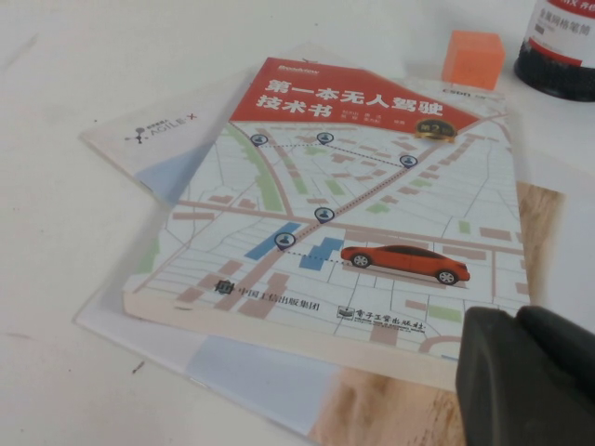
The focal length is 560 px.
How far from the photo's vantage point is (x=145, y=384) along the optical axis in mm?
250

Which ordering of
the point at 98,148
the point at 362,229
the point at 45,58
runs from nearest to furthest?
the point at 362,229 < the point at 98,148 < the point at 45,58

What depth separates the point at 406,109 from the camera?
0.401m

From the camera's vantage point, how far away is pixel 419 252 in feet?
0.940

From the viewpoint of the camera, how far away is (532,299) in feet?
0.929

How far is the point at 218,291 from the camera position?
0.266 m

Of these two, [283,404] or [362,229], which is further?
[362,229]

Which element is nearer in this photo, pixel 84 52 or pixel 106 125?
pixel 106 125

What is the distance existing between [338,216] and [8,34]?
0.386 metres

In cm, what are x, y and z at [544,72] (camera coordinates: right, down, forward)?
(19.2, -12.3, 44.9)

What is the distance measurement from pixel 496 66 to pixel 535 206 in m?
0.141

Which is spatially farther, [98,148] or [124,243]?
[98,148]

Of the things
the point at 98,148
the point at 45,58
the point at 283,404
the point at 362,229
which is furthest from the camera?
the point at 45,58

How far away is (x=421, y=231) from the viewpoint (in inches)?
11.79

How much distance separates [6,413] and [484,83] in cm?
38.3

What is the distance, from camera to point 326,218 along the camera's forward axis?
30.9cm

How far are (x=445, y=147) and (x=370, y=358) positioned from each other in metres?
0.175

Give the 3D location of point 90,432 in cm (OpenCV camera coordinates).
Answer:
(-8.7, 8.5, 23.7)

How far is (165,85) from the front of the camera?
0.448 meters

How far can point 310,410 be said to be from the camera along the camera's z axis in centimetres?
23.7

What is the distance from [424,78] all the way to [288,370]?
0.303 meters

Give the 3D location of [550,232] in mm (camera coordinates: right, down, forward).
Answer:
(142, 2, 323)

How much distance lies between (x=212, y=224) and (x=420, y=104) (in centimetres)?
18.9
